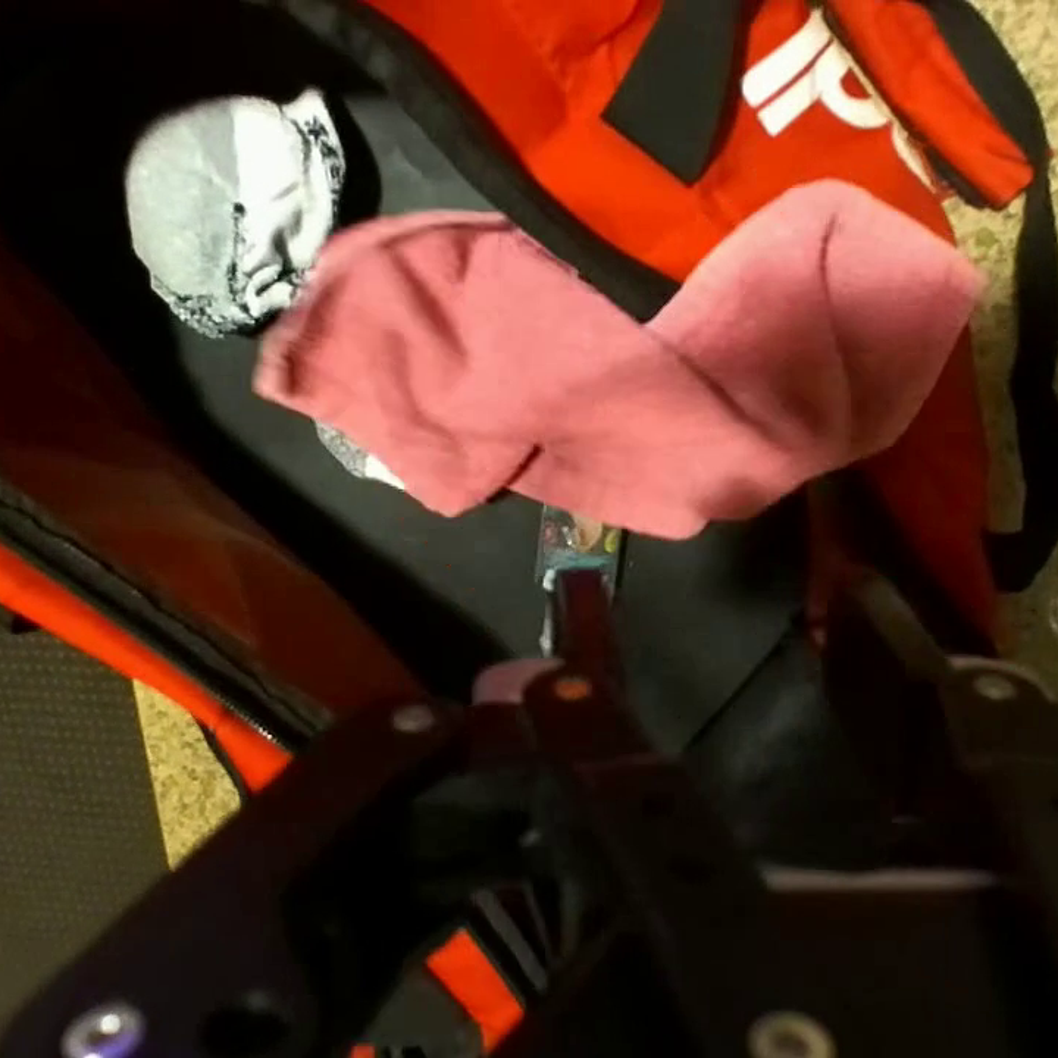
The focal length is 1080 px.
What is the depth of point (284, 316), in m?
0.401
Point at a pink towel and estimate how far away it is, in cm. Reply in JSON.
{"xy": [445, 347], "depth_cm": 38.6}
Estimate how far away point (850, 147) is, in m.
0.368
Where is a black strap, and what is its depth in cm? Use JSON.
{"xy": [675, 90], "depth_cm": 31.8}
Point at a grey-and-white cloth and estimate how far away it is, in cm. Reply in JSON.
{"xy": [237, 163], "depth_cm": 38.4}
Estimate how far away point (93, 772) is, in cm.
172.2
